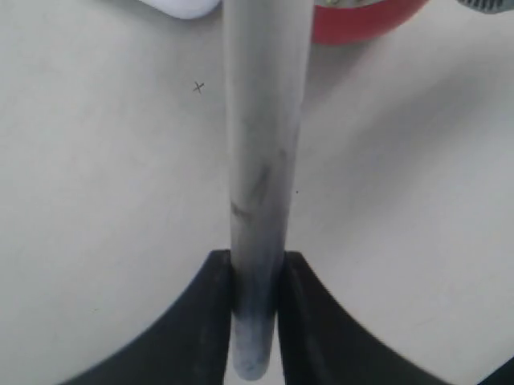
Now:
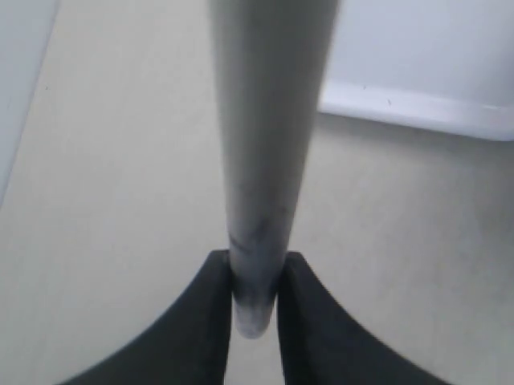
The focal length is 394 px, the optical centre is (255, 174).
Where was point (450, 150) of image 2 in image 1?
[147, 21]
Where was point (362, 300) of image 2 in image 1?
[66, 126]
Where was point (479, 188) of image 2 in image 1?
[158, 54]
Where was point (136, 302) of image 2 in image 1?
out of view
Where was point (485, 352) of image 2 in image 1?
[139, 173]
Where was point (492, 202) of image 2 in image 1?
[164, 66]
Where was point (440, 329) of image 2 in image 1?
[114, 154]
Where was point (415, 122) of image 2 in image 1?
out of view
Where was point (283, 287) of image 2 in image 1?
on the gripper
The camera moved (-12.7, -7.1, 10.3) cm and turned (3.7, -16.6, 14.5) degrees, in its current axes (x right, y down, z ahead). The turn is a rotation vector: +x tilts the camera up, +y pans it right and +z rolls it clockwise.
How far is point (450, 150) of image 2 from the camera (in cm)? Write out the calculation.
Match in image 1: (147, 21)
Lens distortion: small
With the camera's turn undone = (147, 21) rotated by (-3.7, 16.6, -14.5) degrees = (234, 72)
Parallax in x = 234 - 450 = -216 px
Pixels from centre = 234 - 255 = -21 px
Depth = (focal length * move right - pixels from centre * move ahead) / parallax = (394 * (-12.7) - (-21) * 10.3) / (-216) = (-5003.8 - (-216.3)) / (-216) = -4787.5 / (-216) = 22.2 cm
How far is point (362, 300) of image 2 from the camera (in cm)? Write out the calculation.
Match in image 1: (66, 126)
Lens distortion: small
With the camera's turn undone = (66, 126) rotated by (-3.7, 16.6, -14.5) degrees = (189, 185)
Parallax in x = 189 - 362 = -173 px
Pixels from centre = 189 - 255 = -66 px
Depth = (focal length * move right - pixels from centre * move ahead) / parallax = (394 * (-12.7) - (-66) * 10.3) / (-173) = (-5003.8 - (-679.8)) / (-173) = -4324 / (-173) = 25.0 cm
